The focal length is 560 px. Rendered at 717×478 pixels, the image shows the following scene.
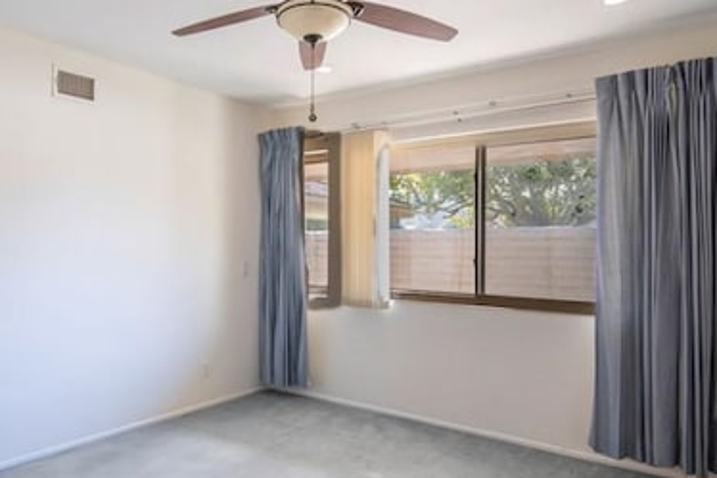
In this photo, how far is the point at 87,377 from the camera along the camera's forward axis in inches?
139

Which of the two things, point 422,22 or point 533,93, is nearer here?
point 422,22

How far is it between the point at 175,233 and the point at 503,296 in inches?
96.4

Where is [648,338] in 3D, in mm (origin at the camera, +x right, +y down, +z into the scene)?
(1582, 553, 3335)

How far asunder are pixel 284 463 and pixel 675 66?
3163 mm

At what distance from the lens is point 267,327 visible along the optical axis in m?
4.84

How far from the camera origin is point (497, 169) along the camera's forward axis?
411cm

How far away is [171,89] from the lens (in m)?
4.12

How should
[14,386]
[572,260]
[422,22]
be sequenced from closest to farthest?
[422,22] → [14,386] → [572,260]

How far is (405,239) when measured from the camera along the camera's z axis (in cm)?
448

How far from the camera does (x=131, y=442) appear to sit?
3557 mm

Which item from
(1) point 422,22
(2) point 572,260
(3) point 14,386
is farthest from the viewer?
(2) point 572,260

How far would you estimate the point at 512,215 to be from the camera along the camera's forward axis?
4.05m

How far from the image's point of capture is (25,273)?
317 cm

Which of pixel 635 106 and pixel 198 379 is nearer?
pixel 635 106

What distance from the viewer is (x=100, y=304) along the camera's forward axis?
3617 millimetres

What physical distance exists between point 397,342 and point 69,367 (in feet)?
7.76

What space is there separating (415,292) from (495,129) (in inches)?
52.2

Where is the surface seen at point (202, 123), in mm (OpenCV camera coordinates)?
(-1280, -933, 4414)

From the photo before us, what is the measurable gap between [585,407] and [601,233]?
3.58 feet

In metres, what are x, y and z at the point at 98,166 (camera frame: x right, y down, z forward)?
(-1.76, -0.49, 3.58)

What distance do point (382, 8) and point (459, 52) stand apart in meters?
1.50
